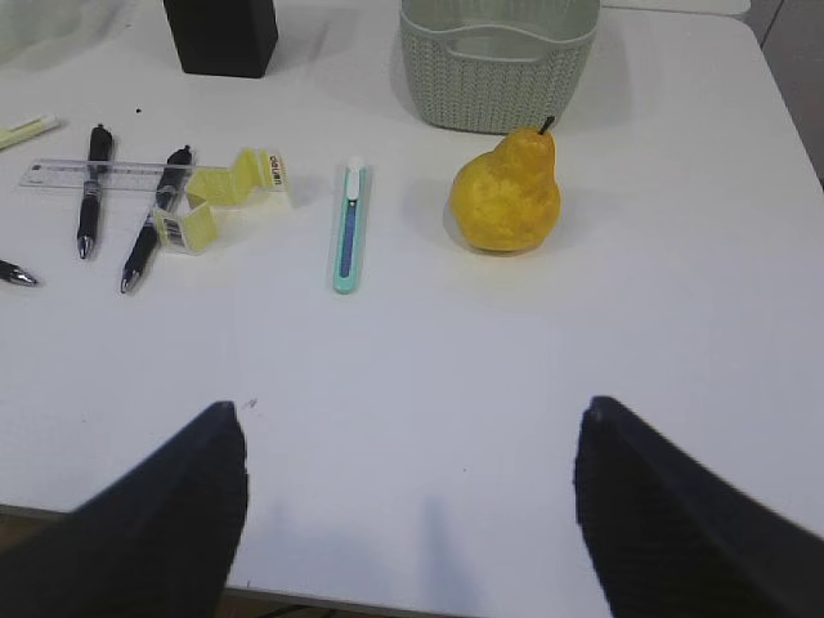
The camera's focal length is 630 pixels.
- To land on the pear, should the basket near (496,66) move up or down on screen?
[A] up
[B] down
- [B]
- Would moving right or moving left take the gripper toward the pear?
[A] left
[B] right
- [B]
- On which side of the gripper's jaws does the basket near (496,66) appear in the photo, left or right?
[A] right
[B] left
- [A]
